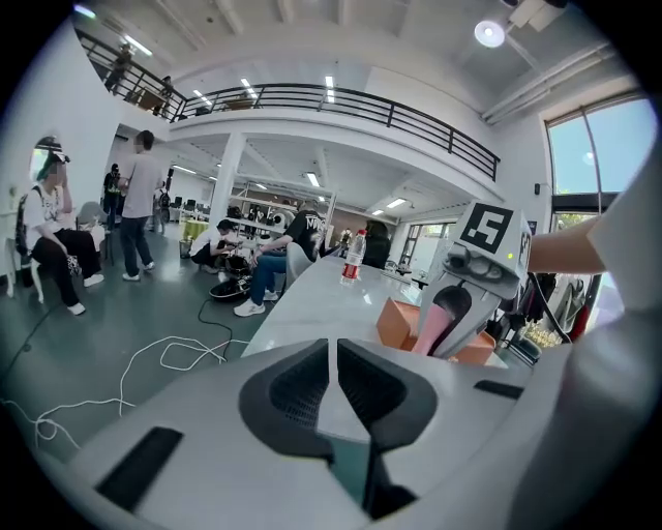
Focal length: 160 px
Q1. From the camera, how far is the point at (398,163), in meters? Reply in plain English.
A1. The camera is separated from the point at (398,163) by 2.25 metres.

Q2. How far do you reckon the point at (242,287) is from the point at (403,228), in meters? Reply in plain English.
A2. The point at (242,287) and the point at (403,228) sit about 5.37 metres from each other.

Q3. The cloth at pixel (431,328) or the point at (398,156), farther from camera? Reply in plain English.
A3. Ranking the cloth at pixel (431,328) and the point at (398,156) by depth, the farther comes out as the point at (398,156).

